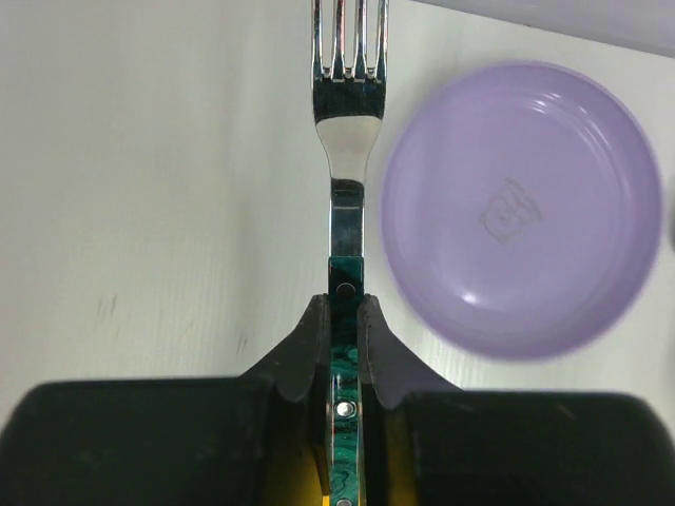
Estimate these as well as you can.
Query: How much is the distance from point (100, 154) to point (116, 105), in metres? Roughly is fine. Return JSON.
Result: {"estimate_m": 0.03}
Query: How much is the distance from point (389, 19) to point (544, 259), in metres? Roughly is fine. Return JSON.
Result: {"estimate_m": 0.20}
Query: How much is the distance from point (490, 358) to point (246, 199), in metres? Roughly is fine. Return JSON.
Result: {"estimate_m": 0.20}
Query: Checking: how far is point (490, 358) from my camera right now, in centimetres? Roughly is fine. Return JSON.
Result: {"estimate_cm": 29}
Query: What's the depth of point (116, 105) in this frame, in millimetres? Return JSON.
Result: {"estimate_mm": 265}
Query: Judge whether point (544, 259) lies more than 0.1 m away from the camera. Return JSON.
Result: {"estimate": true}
